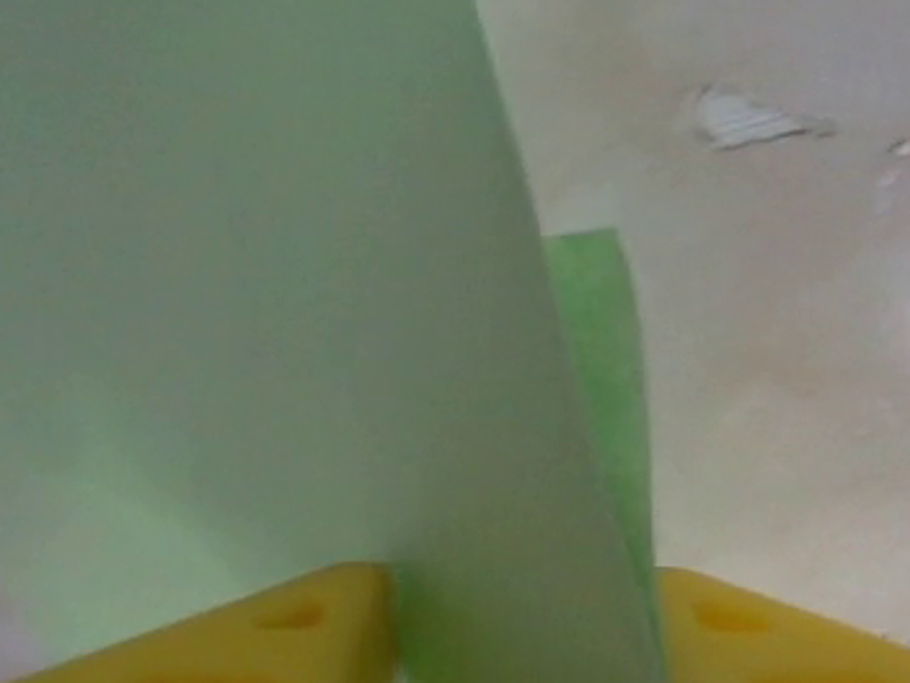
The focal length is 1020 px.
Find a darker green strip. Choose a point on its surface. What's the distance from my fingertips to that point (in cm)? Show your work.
Where the fingertips would meet: pixel (511, 615), depth ~ 9.4 cm
Darker green strip: pixel (598, 353), depth ~ 10.3 cm
Ahead = object depth - fingertip depth = 10.3 - 9.4 = 0.9 cm
Right of the fingertips ~ 0.9 cm
Down from the fingertips ~ -2.3 cm
Distance = sqrt(ahead**2 + right**2 + down**2) = sqrt(0.9**2 + 0.9**2 + (-2.3)**2) = 2.6 cm
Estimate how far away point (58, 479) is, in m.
0.119
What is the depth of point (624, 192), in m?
0.099
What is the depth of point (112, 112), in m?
0.102
